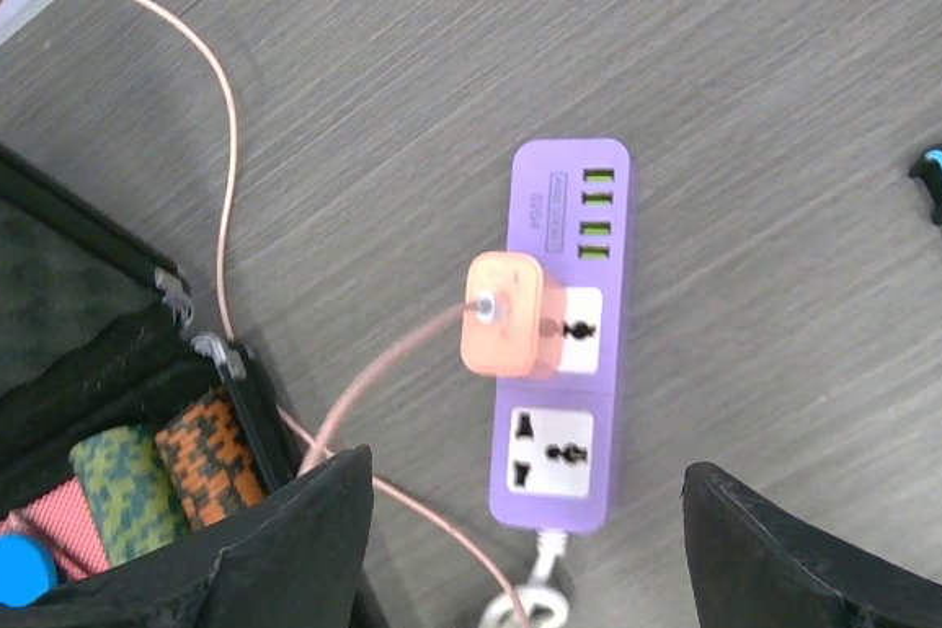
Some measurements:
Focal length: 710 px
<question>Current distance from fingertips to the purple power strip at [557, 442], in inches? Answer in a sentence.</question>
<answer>The gap between the jaw tips and the purple power strip at [557, 442] is about 5.2 in.</answer>
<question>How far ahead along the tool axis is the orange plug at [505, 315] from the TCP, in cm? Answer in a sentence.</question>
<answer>The fingertips would draw level with the orange plug at [505, 315] after a forward move of 9.5 cm.</answer>
